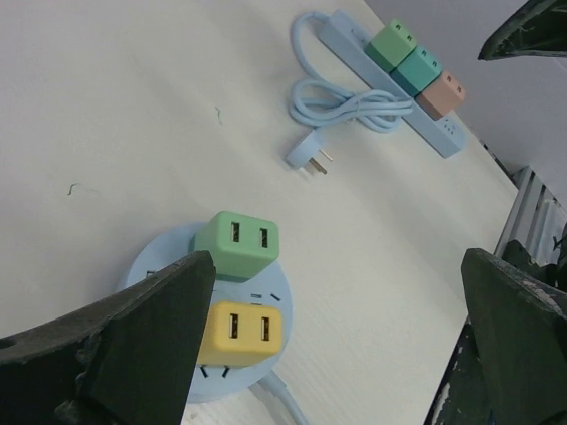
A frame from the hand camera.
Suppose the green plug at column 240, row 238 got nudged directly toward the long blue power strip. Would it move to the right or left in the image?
right
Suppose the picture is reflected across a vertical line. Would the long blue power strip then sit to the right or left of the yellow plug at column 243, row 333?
left
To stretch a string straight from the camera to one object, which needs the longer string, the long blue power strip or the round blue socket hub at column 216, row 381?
the long blue power strip
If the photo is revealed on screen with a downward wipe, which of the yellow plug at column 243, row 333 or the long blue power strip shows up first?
the long blue power strip
